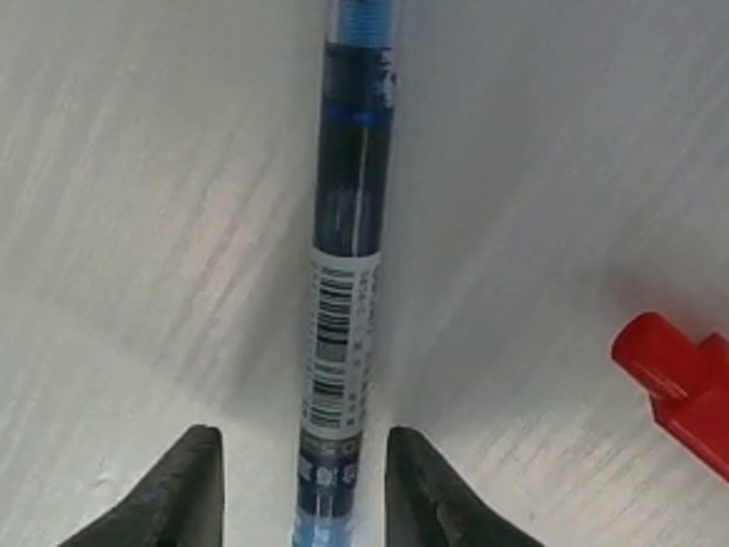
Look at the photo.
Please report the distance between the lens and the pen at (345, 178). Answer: 13.1 centimetres
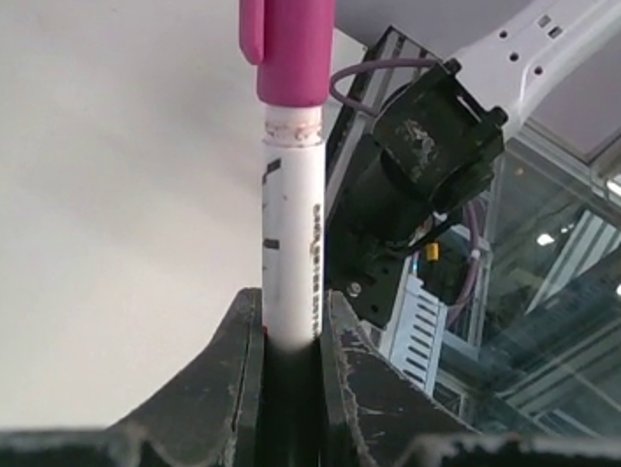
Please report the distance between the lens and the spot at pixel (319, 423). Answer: 11.3 centimetres
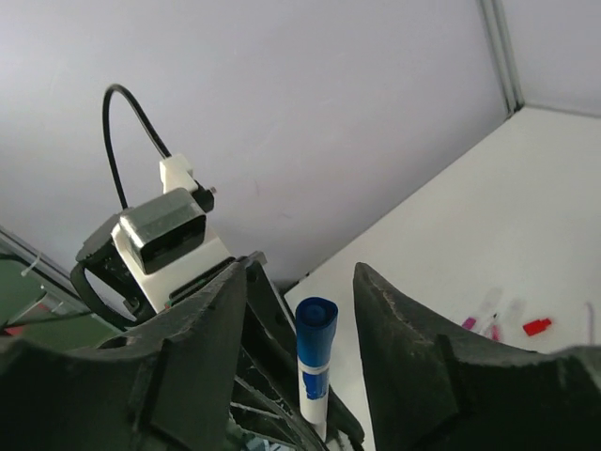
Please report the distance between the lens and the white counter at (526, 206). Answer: 64.2 centimetres
